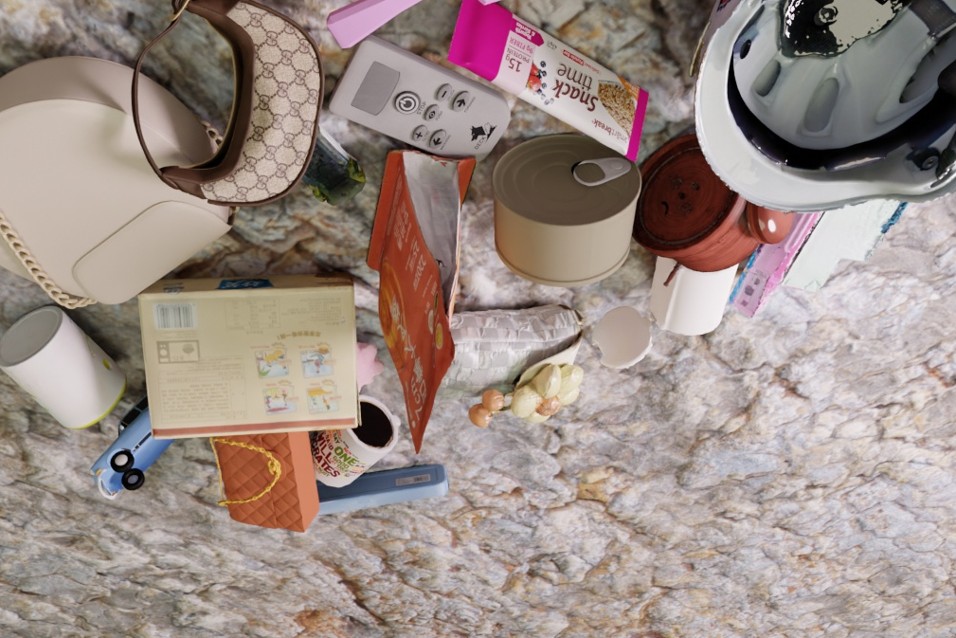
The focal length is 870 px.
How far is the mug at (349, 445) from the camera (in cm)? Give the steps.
Edge pixels: (316, 479), (395, 416)
Real size across the line of sight ≈ 11.9 cm
Size in pixels = √((395 - 316)² + (479 - 416)²) = 101 px
Distance from the camera = focal length · real size / size in pixels = 870 · 11.9 / 101 = 102.5 cm
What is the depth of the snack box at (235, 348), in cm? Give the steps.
Edge pixels: (142, 356), (356, 356)
Real size across the line of sight ≈ 21.5 cm
Size in pixels = 356 - 142 = 214 px
Distance from the camera = focal length · real size / size in pixels = 870 · 21.5 / 214 = 87.4 cm
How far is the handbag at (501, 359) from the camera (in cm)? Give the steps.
Edge pixels: (452, 340), (583, 329)
Real size across the line of sight ≈ 13.9 cm
Size in pixels = √((583 - 452)² + (340 - 329)²) = 131 px
Distance from the camera = focal length · real size / size in pixels = 870 · 13.9 / 131 = 92.3 cm
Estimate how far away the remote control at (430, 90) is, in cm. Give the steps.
Edge pixels: (344, 70), (501, 137)
Real size across the line of sight ≈ 14.7 cm
Size in pixels = √((501 - 344)² + (137 - 70)²) = 171 px
Distance from the camera = focal length · real size / size in pixels = 870 · 14.7 / 171 = 74.8 cm
